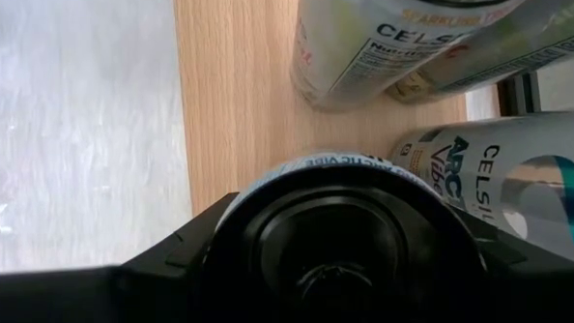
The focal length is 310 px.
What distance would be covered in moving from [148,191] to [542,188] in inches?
9.93

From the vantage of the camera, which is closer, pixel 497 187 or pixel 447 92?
pixel 497 187

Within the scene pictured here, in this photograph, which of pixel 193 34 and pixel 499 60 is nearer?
pixel 499 60

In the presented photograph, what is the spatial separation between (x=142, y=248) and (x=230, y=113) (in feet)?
0.45

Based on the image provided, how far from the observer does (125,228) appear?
0.26 metres

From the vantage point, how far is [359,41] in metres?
0.09

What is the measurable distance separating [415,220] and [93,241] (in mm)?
267

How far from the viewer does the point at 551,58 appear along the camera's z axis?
103 millimetres

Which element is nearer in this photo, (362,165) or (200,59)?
(362,165)

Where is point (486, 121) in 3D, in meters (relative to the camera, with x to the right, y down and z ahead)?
(0.090, -0.018, 0.139)

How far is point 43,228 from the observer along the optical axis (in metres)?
0.26

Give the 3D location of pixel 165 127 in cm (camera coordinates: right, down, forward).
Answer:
(-9.8, -2.8, 25.7)

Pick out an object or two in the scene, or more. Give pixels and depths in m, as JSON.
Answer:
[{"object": "canned beverage", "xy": [330, 194], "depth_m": 0.073}]

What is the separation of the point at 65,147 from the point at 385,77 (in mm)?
258

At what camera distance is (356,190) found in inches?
2.85

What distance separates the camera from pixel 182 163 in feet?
0.84

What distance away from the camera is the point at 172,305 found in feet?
0.19

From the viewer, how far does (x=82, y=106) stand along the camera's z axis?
0.26m
